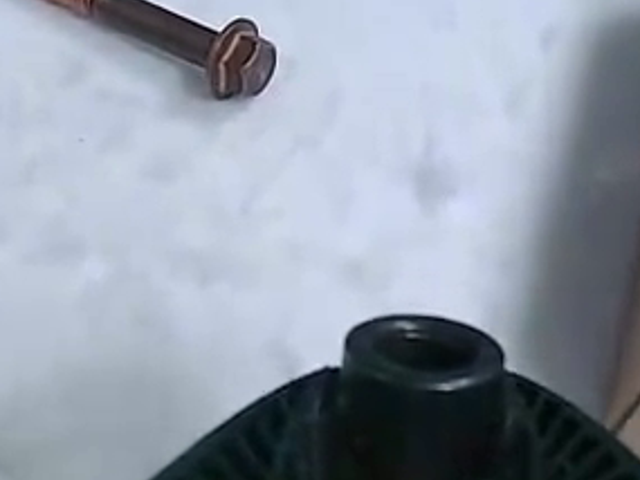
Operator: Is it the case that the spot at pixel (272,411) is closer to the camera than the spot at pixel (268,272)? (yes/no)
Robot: Yes
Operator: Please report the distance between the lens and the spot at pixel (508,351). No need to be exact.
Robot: Roughly 21 centimetres.
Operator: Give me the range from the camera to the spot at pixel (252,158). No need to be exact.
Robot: Maybe 24 centimetres.
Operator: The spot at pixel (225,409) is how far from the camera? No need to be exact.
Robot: It's roughly 20 centimetres from the lens.
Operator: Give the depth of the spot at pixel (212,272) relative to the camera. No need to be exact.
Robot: 22 centimetres or so.
